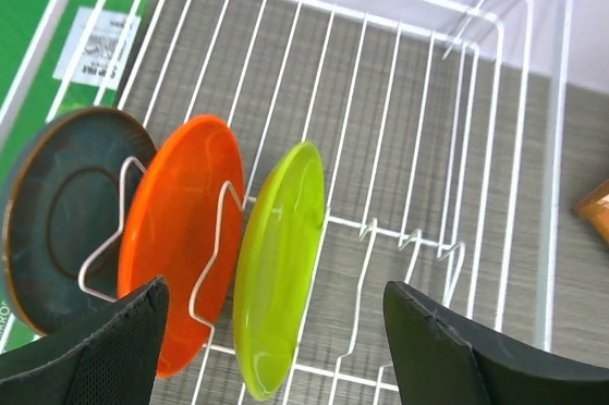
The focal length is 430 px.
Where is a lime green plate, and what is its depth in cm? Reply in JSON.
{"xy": [260, 351], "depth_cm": 22.4}
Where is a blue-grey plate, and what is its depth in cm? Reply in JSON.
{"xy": [57, 209], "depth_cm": 22.9}
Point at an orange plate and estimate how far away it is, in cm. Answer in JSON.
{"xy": [171, 222], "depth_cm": 21.9}
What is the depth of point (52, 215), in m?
0.226
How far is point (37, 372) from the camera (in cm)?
7.1
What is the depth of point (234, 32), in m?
0.372
